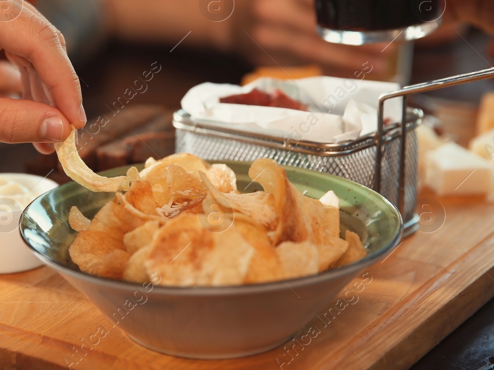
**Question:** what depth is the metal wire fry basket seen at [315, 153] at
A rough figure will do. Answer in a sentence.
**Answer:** The range from the camera to the metal wire fry basket seen at [315, 153] is 73cm.

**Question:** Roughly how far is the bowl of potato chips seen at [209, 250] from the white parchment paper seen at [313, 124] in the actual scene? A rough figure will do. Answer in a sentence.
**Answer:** The actual distance between the bowl of potato chips seen at [209, 250] and the white parchment paper seen at [313, 124] is close to 18cm.

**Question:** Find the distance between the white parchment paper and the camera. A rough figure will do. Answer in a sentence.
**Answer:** The camera depth at the white parchment paper is 75cm.

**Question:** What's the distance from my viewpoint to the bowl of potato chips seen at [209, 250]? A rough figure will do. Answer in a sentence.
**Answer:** The depth of the bowl of potato chips seen at [209, 250] is 60cm.

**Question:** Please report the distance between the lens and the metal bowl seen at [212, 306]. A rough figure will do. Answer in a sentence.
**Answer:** From the viewpoint of this photo, the metal bowl seen at [212, 306] is 58cm away.

